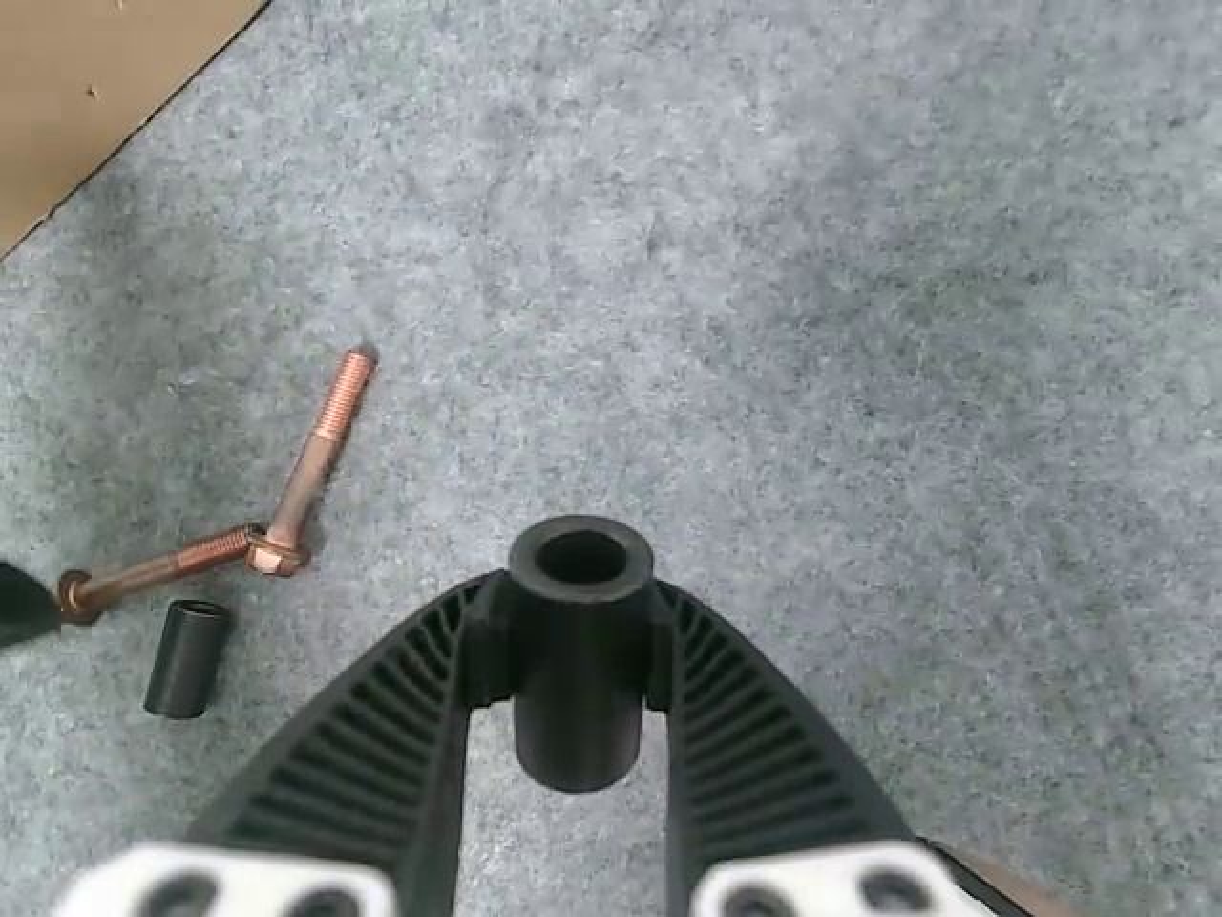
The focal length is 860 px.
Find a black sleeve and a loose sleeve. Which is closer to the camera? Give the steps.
Black sleeve: pixel (577, 726), depth ≈ 12.5 cm
Loose sleeve: pixel (184, 656), depth ≈ 27.1 cm
Depths: 12.5 < 27.1
Closer to the camera: black sleeve
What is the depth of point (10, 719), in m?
0.298
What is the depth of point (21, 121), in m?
0.279
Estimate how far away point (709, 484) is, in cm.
25.3
